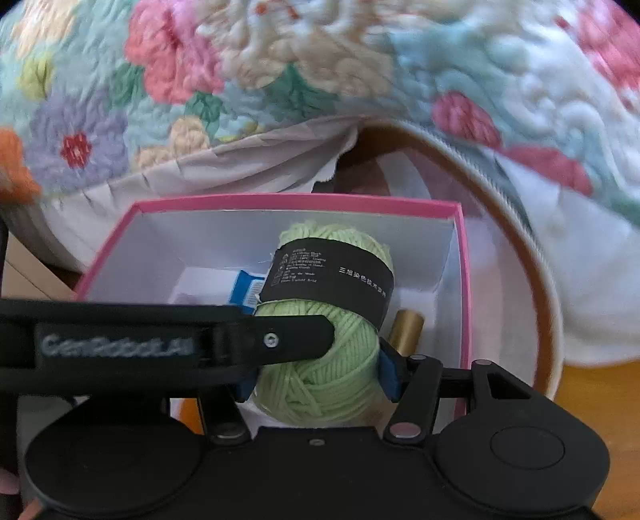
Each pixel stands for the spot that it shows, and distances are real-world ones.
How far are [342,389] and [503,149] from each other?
0.481 ft

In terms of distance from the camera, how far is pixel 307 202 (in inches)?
7.54

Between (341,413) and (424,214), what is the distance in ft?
0.404

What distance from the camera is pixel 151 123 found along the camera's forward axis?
9.41 inches

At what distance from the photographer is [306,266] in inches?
4.93

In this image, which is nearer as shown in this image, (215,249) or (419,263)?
(419,263)

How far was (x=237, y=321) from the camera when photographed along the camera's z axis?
0.072 meters

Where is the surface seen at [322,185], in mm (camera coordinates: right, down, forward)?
(5, -85, 273)

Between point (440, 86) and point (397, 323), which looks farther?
point (397, 323)

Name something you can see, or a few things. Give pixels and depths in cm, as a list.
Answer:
- ball (332, 360): 11.0 cm
- gold-capped bottle (406, 326): 20.7 cm

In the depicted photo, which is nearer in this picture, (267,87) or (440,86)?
(440,86)

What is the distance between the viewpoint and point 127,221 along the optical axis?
0.770ft

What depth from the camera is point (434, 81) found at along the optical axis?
0.116 meters

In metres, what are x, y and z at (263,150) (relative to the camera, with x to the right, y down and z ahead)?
(-0.050, -0.115, 0.254)

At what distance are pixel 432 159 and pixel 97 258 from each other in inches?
10.99

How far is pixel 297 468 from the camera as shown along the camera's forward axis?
0.048 meters

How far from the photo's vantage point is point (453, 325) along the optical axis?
0.501 feet

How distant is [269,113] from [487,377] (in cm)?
22.1
